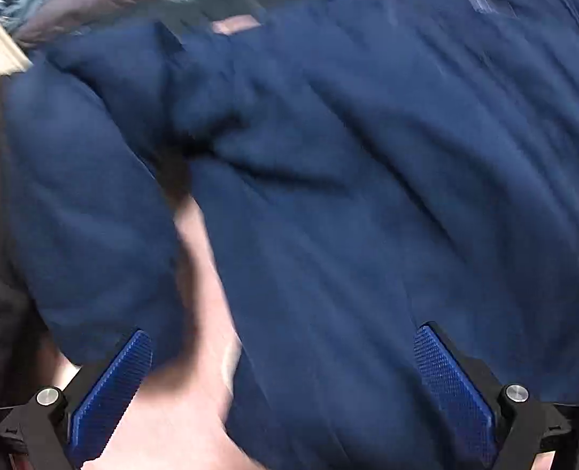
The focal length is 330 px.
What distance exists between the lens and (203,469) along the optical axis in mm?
220

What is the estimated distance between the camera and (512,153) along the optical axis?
0.219m

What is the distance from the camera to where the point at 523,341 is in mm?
208

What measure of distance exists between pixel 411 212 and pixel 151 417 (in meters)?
0.285

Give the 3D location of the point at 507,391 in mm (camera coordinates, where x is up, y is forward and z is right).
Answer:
(-41, 65, 57)

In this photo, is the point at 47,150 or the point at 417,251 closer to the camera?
the point at 47,150

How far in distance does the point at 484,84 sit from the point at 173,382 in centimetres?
40.2

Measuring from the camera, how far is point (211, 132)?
0.884 feet

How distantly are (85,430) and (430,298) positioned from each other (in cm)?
24.1

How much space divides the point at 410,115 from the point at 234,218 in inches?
6.61

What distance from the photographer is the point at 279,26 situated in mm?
303

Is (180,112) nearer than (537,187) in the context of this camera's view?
No

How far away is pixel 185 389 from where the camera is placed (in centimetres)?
24.9

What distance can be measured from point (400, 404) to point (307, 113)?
233 mm

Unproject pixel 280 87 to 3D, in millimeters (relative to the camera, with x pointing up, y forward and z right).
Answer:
(124, 258, -7)

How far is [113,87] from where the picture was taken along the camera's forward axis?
226 millimetres

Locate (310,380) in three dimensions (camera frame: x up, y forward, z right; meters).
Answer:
(-0.098, 0.207, 0.014)

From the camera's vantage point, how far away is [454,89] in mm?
255

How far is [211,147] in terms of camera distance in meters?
0.279

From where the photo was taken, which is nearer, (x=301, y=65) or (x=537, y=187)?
(x=537, y=187)

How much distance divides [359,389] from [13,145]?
0.314m
